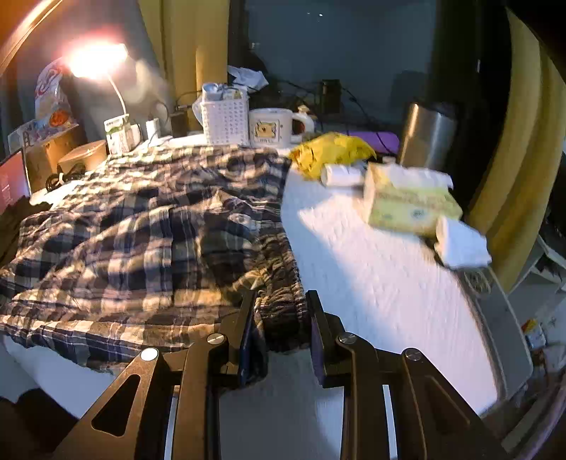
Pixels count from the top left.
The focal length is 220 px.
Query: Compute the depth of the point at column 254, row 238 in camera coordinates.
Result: Depth: 14.1 cm.
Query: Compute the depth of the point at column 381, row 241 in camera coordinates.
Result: Depth: 22.2 cm.
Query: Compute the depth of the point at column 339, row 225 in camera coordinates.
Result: Depth: 24.2 cm.
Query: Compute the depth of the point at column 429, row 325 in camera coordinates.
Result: Depth: 14.5 cm.
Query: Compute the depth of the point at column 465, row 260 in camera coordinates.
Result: Depth: 17.6 cm.
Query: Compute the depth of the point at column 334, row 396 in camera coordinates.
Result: Depth: 11.2 cm.
